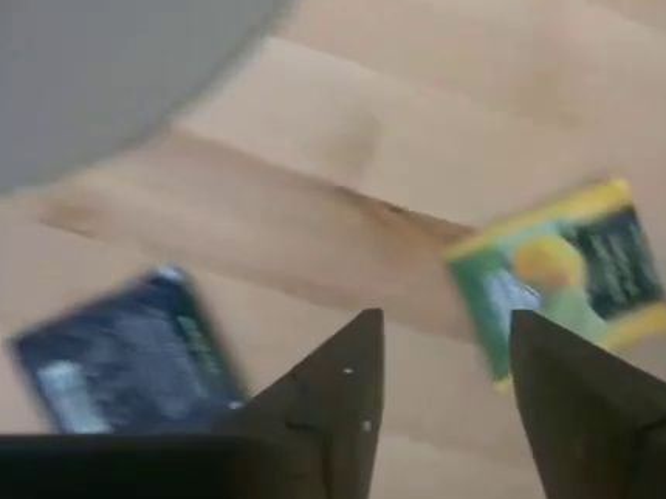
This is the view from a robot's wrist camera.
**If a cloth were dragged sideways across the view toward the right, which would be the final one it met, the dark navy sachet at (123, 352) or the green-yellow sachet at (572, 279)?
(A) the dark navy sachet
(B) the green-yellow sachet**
B

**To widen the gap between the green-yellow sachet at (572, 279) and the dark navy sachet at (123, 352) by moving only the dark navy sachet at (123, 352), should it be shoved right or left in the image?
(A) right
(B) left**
B

